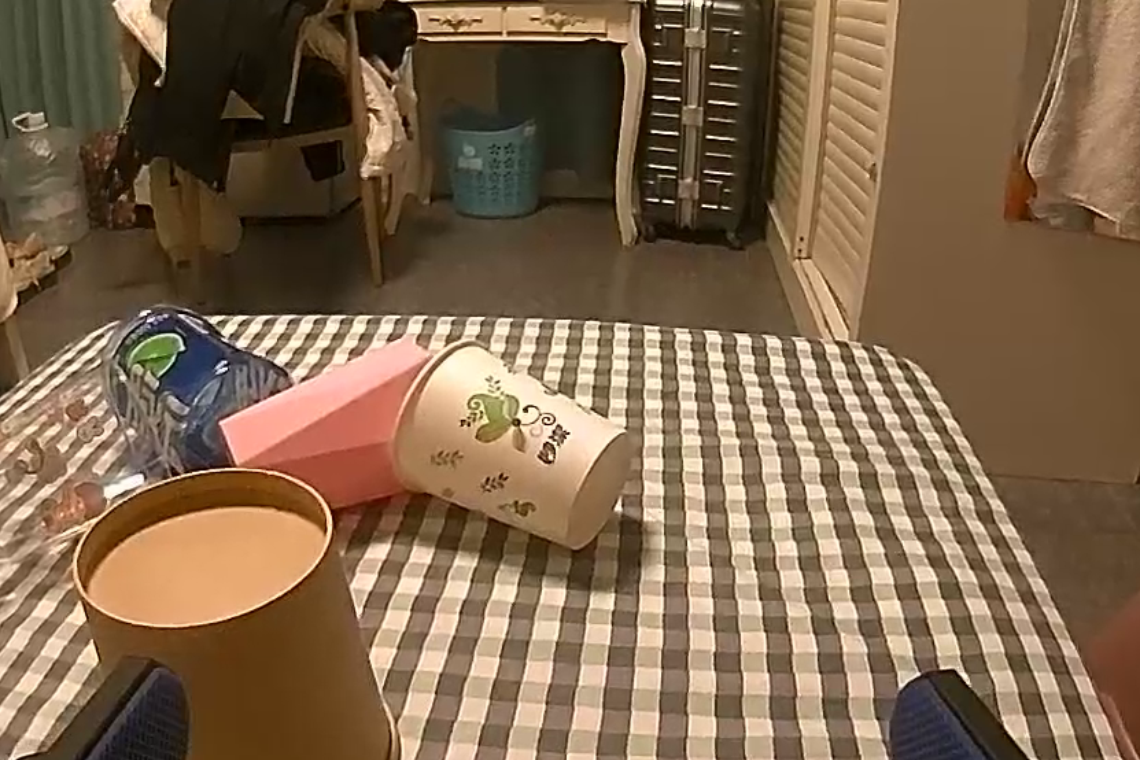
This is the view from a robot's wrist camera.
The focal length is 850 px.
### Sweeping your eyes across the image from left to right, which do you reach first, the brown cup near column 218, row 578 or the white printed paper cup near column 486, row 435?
The brown cup.

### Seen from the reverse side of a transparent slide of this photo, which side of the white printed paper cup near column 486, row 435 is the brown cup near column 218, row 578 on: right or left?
Right.

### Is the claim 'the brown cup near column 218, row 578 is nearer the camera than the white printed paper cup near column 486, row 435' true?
Yes.

